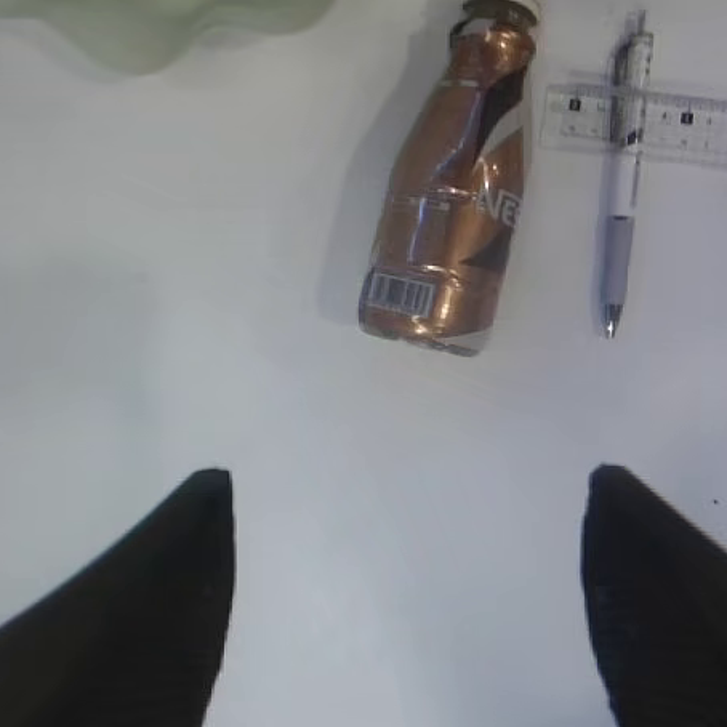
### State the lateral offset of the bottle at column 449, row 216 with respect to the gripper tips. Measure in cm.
right by 1.8

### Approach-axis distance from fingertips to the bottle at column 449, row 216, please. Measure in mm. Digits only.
205

